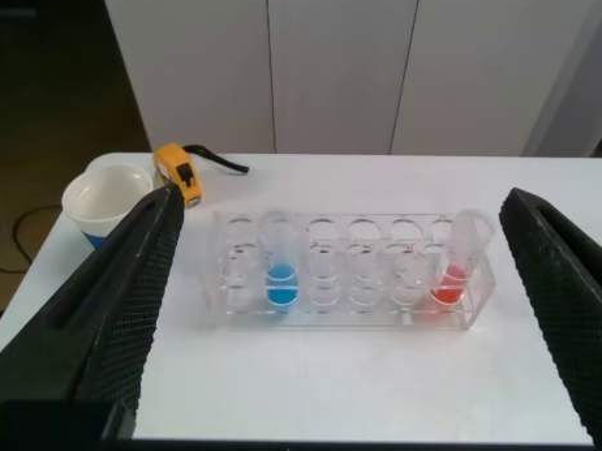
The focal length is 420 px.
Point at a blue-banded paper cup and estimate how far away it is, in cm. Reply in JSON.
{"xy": [103, 194], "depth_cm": 38.2}
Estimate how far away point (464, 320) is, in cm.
37.2
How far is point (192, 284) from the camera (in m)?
0.412
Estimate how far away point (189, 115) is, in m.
1.205
